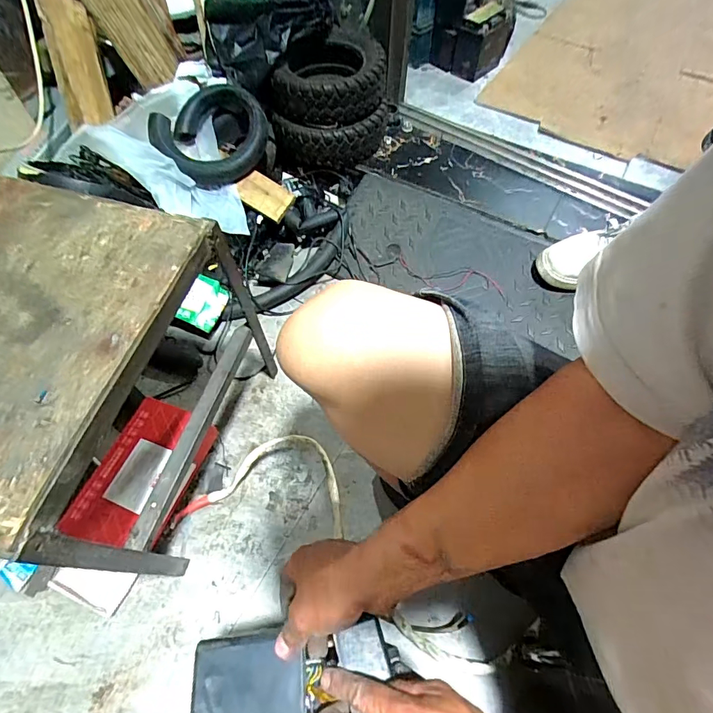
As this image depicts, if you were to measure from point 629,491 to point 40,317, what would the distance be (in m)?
0.506

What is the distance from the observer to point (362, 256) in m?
0.915

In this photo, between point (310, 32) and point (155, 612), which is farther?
point (310, 32)

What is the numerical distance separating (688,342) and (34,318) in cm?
50.9

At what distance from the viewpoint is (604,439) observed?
26.6cm

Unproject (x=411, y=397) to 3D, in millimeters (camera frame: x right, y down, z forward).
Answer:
(43, 32, 335)

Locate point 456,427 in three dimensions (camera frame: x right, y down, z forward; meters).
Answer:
(0.077, 0.055, 0.333)

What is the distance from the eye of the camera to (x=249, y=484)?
69.6 cm

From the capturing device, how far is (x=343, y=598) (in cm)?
34.3

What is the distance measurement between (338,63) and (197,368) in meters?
0.791

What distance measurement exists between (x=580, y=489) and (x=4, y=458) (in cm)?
42.9

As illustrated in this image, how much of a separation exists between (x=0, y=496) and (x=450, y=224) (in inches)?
33.35

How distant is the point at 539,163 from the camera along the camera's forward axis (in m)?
1.008

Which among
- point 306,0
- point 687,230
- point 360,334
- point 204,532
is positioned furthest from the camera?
point 306,0

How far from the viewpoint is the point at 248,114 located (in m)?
0.901

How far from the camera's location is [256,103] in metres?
0.883

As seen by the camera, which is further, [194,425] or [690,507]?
[194,425]

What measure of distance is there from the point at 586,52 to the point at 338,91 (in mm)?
1014

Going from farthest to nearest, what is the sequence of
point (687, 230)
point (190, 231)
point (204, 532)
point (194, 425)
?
point (204, 532)
point (194, 425)
point (190, 231)
point (687, 230)

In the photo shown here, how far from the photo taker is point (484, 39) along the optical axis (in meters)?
1.136

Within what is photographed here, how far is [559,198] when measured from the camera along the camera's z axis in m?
0.935

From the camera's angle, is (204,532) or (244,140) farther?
(244,140)

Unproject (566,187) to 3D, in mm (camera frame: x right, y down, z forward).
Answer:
(472, -380, 966)
